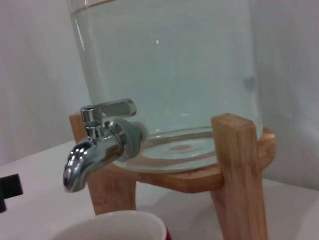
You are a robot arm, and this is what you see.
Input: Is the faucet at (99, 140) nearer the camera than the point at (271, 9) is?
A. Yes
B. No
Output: A
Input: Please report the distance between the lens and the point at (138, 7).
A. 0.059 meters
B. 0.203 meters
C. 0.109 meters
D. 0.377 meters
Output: B
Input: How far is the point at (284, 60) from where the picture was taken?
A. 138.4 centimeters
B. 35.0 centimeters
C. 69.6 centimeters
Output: B
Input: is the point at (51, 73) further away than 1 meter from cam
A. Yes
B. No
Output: B
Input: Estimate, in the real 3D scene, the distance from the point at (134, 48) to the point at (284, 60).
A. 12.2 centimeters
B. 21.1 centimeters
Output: B
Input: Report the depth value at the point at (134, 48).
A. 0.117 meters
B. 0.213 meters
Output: B
